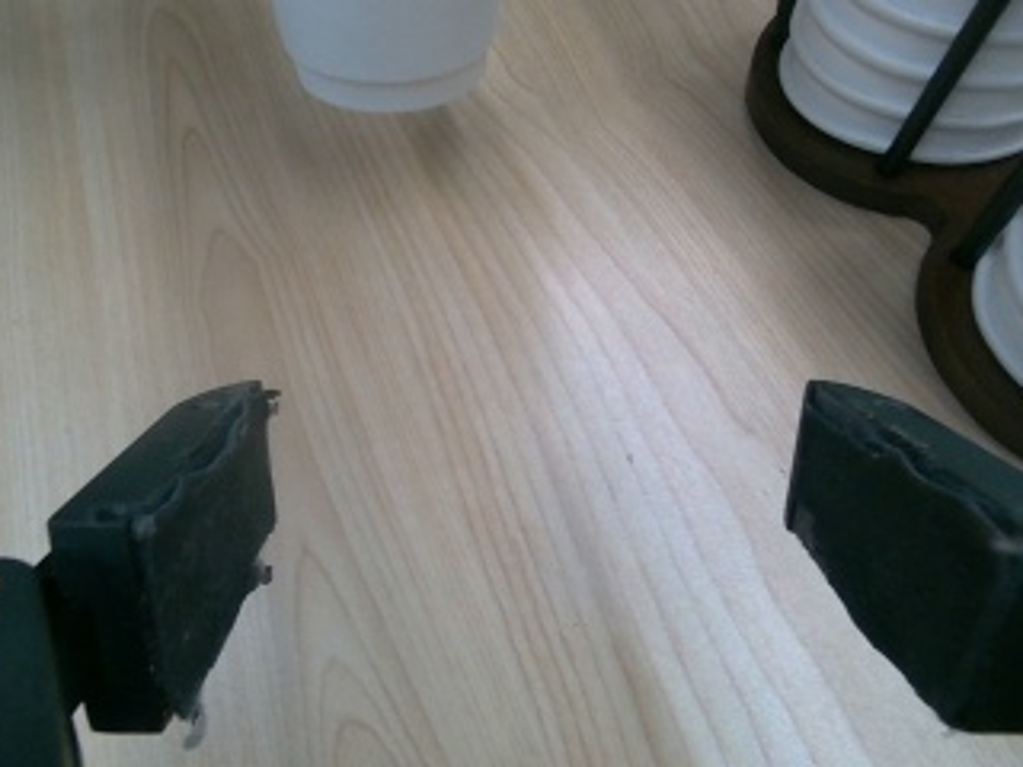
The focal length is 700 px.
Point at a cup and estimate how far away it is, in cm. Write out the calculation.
Position in the image: (388, 55)
Endpoints: (292, 55), (484, 55)
Size in pixels = 484 - 292 = 192 px
True size ≈ 5.9 cm
Distance from the camera = focal length × true size / size in pixels = 700 × 5.9 / 192 = 21.5 cm
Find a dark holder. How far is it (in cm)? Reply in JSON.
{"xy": [963, 199], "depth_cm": 20.5}
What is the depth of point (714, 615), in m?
0.173
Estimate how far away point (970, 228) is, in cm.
18.9
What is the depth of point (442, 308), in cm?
22.6
